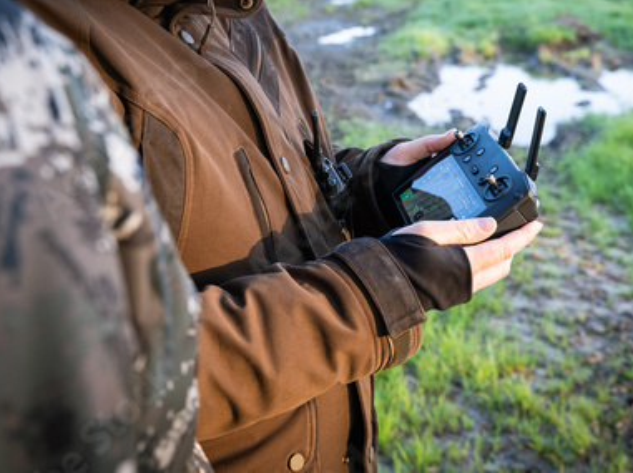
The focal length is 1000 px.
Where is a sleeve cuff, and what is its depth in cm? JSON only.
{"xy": [382, 284], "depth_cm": 96.8}
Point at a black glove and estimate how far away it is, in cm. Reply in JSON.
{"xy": [432, 269], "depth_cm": 99.8}
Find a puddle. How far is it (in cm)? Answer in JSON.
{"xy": [559, 98], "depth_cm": 435.4}
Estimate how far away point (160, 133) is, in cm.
93.6
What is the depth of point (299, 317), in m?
0.939
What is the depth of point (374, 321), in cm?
96.6
